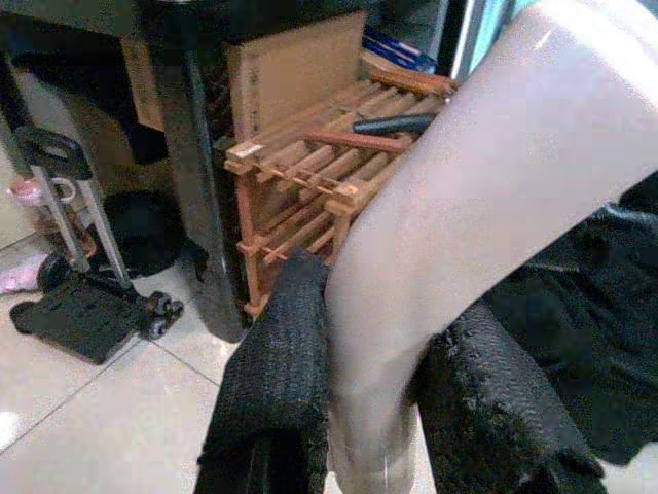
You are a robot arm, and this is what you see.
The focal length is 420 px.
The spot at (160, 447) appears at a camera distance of 0.730 metres.
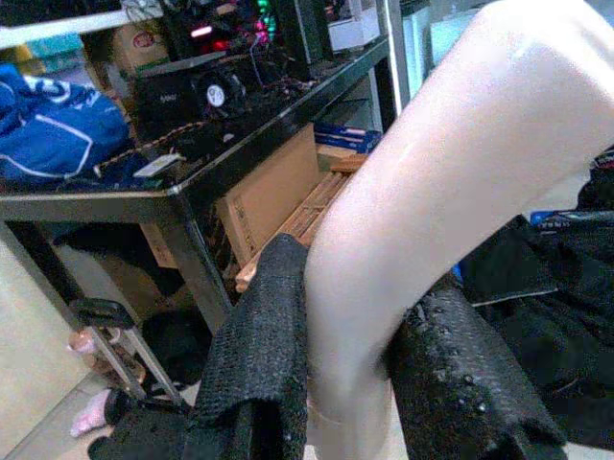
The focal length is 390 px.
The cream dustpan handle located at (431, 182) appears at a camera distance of 0.060 metres.
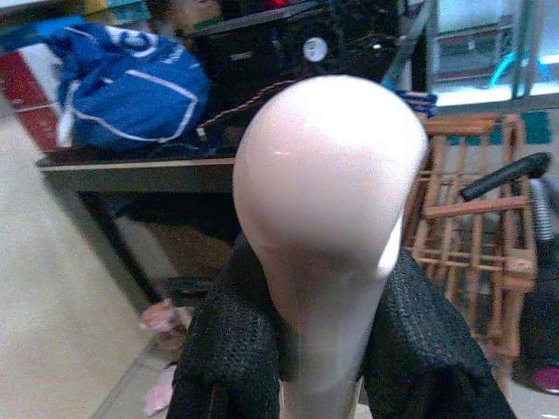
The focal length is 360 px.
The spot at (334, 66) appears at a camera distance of 0.755 metres.
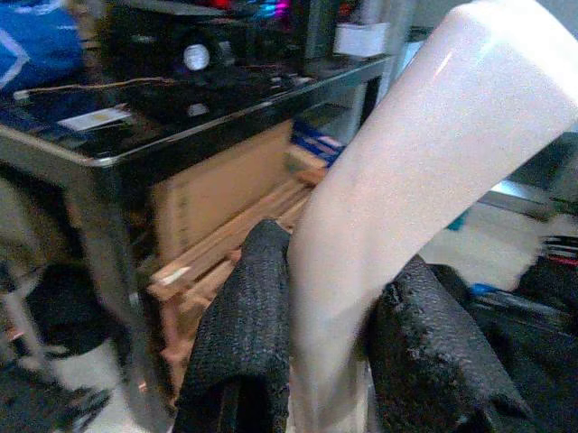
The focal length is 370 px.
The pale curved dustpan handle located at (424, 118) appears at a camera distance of 0.060 metres.
